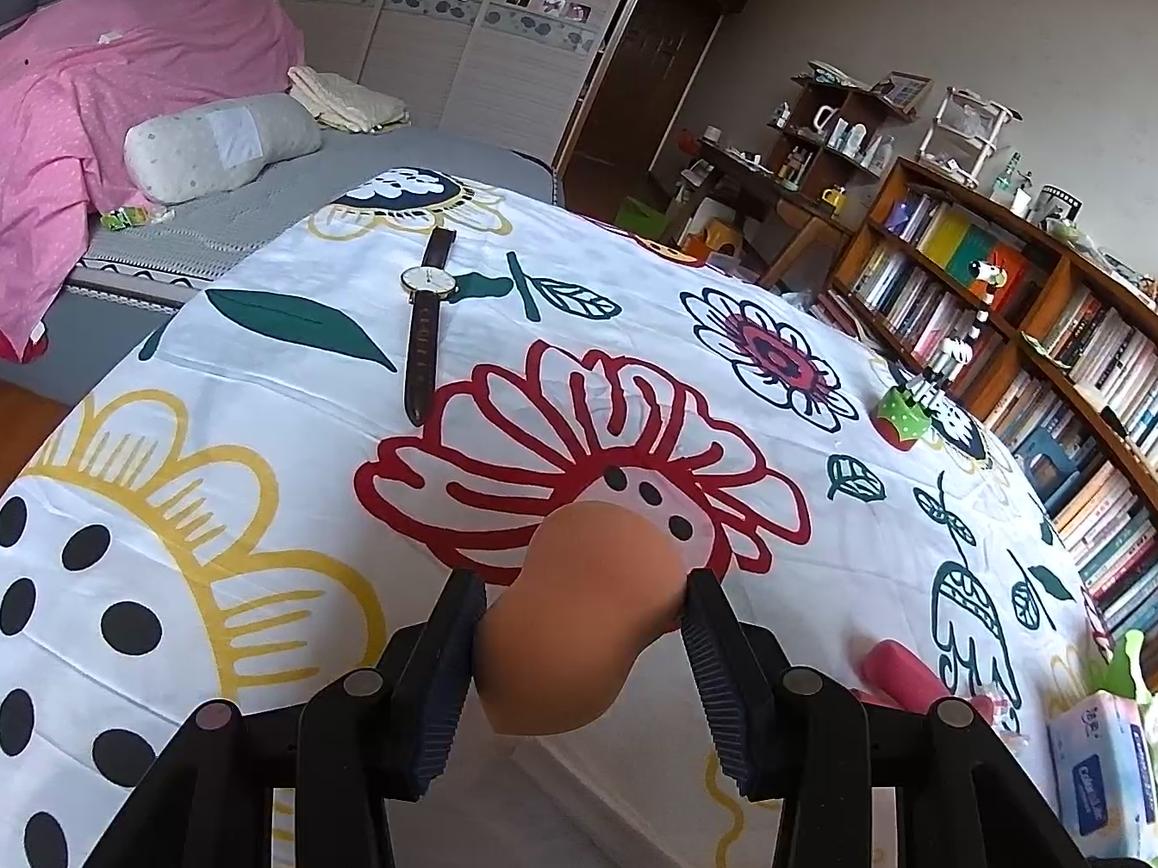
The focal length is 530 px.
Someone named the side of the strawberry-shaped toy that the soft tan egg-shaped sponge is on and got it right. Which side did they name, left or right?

left

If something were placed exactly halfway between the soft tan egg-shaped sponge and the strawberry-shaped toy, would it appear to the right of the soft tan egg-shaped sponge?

yes

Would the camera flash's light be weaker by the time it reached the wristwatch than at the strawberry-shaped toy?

no

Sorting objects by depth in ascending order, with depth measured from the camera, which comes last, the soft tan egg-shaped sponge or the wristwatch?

the wristwatch

